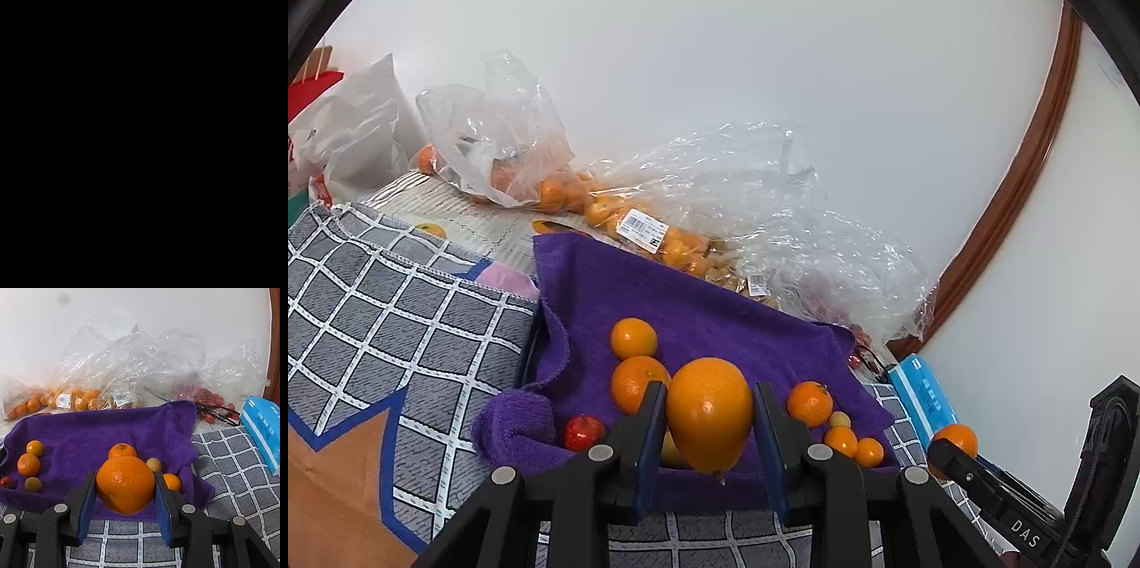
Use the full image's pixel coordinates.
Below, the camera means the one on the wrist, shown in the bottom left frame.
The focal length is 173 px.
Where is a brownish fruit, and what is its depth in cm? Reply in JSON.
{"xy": [33, 484], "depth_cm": 22.4}
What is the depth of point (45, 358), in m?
0.462
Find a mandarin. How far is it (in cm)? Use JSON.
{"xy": [121, 450], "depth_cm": 24.4}
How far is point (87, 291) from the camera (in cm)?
34.2
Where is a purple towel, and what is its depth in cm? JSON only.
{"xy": [93, 429], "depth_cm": 35.3}
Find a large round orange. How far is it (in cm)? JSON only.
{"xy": [125, 485], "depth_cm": 9.7}
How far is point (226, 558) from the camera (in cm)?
5.1
